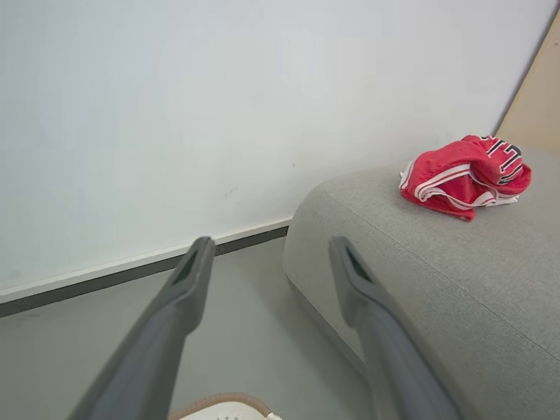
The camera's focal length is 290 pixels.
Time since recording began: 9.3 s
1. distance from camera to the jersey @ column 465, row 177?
44.9 cm, roughly.
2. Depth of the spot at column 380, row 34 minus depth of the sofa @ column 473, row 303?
That's about 38.8 cm.
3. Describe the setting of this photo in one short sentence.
It is an indoor space with a plain white wall, a grey floor and a grey upholstered piece of furniture.
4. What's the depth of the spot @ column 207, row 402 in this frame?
Roughly 36.5 cm from the viewpoint.
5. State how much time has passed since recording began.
9.3 s
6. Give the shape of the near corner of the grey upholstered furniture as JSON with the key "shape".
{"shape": "rounded"}
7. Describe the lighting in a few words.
Soft, even indoor light
